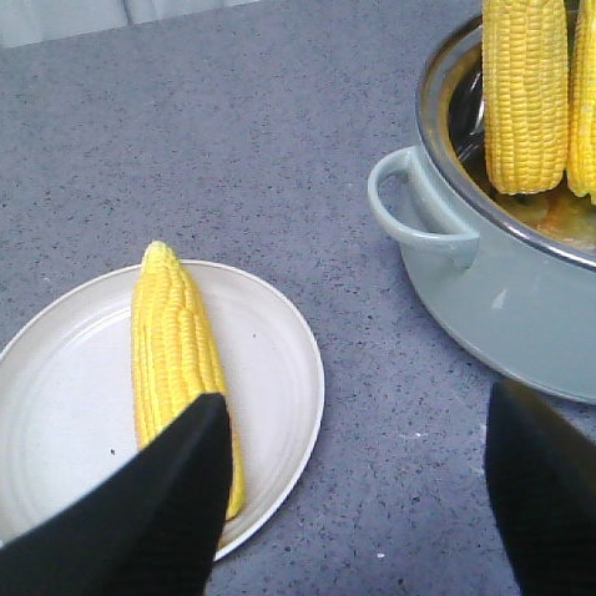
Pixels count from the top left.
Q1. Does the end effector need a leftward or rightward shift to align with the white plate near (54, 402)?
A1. left

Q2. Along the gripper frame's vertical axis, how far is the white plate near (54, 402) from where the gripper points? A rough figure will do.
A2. down by 14 cm

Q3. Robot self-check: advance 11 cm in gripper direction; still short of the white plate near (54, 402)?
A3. yes

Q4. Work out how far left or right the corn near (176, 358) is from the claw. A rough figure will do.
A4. left by 10 cm

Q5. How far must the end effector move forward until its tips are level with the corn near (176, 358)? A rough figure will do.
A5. 20 cm

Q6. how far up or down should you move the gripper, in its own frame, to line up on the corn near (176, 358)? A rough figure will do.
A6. down by 10 cm

